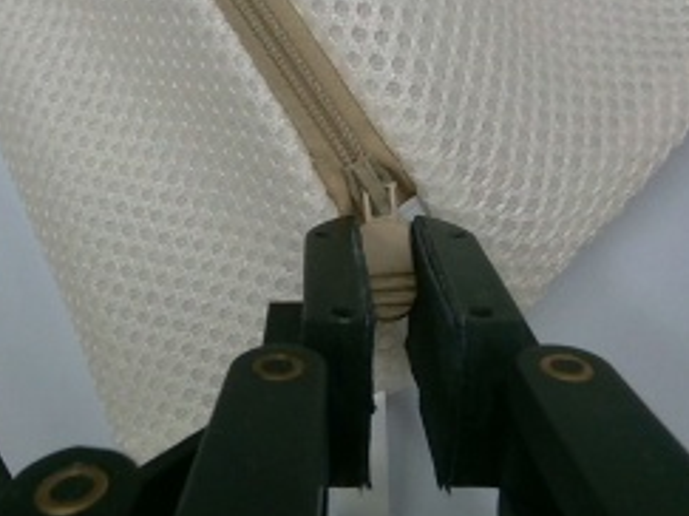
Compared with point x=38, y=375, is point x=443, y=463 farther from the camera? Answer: No.
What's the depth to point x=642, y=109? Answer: 113mm.
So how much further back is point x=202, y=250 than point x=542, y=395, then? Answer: 51mm.
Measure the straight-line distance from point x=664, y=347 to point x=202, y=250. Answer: 97mm.
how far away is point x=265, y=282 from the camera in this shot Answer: 111mm.
